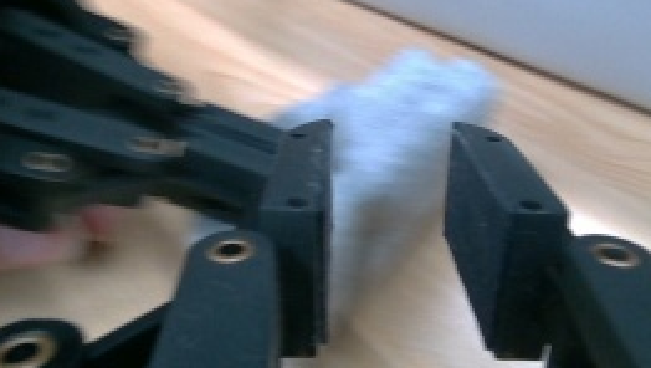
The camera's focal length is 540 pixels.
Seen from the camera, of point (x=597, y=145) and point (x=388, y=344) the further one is point (x=597, y=145).
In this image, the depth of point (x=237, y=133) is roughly 14.6 centimetres.
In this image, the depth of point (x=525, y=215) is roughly 6.6 centimetres.
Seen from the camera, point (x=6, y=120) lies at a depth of 11.5 centimetres.
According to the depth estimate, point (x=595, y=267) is 6.3 centimetres from the camera.
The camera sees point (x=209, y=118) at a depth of 14.7 centimetres.
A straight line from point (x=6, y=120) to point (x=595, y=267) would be 11.4 centimetres long.
